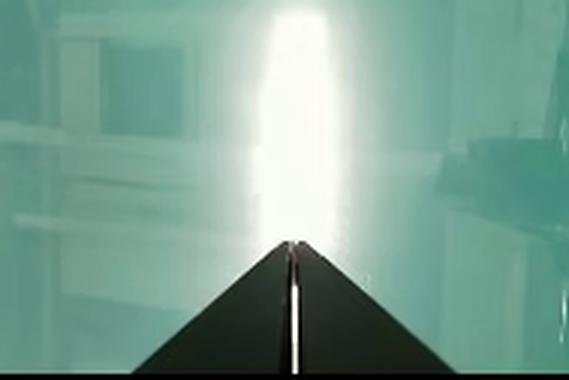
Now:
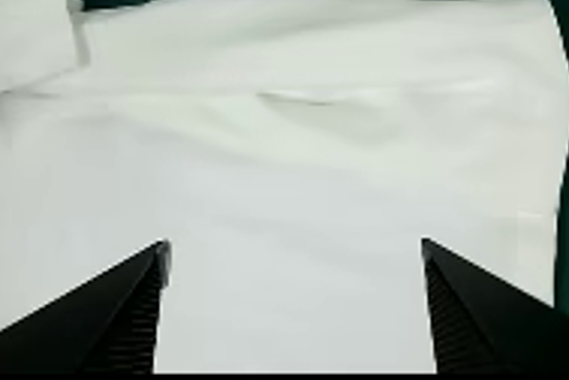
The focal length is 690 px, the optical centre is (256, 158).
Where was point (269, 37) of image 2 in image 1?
out of view
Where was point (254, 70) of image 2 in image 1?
out of view
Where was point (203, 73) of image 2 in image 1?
out of view
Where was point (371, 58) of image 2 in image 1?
out of view
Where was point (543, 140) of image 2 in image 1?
out of view
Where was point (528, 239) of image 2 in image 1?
out of view
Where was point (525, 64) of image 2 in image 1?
out of view
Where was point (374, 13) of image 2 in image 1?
out of view
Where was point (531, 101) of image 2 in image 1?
out of view
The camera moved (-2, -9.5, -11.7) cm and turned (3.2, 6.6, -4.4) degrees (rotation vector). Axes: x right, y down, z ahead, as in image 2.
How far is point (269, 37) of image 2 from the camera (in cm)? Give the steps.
Same point in image 1: out of view, so can't triangulate
Depth by eye: about 39.6 cm
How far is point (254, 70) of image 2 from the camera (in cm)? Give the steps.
Same point in image 1: out of view, so can't triangulate
Depth by eye: about 40.2 cm
